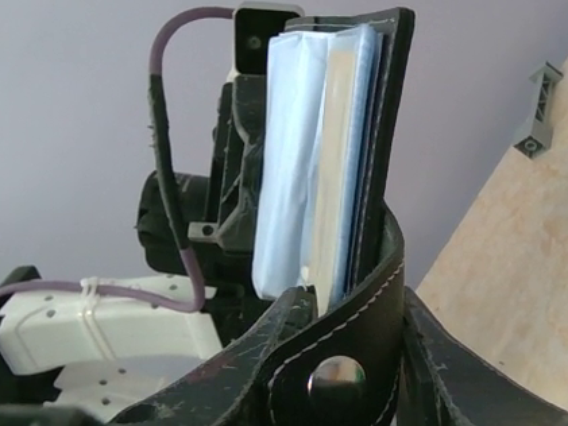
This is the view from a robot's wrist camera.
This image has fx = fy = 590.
> From where this photo was taken, how far away is the spot at (404,30)? Give it in centimeters. Number only.
13.2
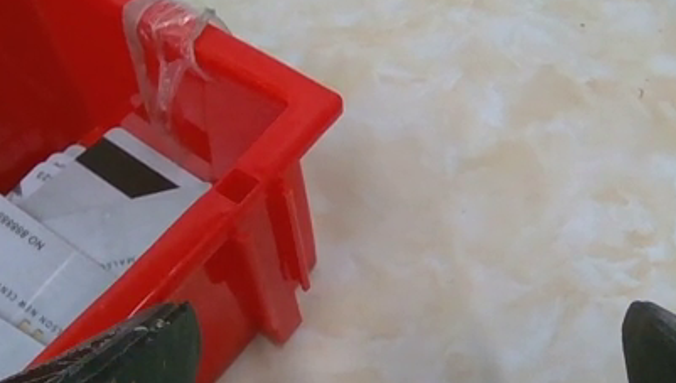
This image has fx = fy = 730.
> From where this photo was taken, how far away is the spot at (482,223)? Give it in centimeters. Number only.
24.5
